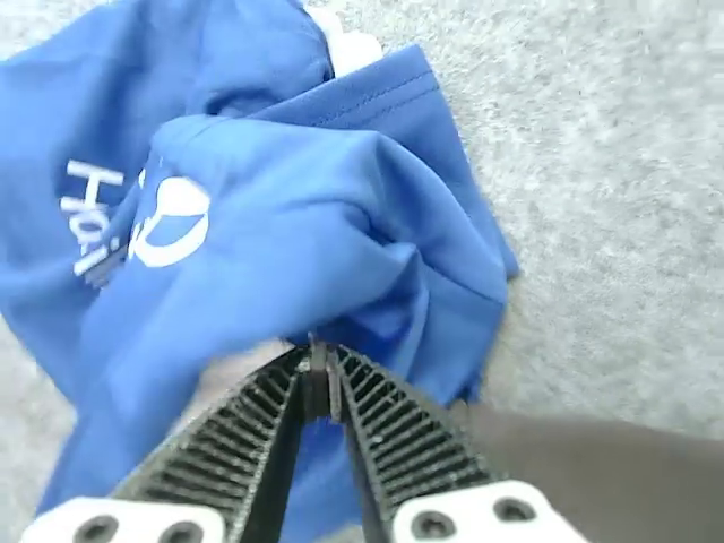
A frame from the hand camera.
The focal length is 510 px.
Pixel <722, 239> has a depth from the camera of 7.8 inches.
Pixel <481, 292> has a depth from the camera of 6.6 inches.
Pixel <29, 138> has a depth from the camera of 6.7 inches.
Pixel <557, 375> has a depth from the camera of 7.7 inches.
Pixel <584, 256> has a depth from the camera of 7.9 inches.
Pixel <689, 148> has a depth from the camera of 8.0 inches.
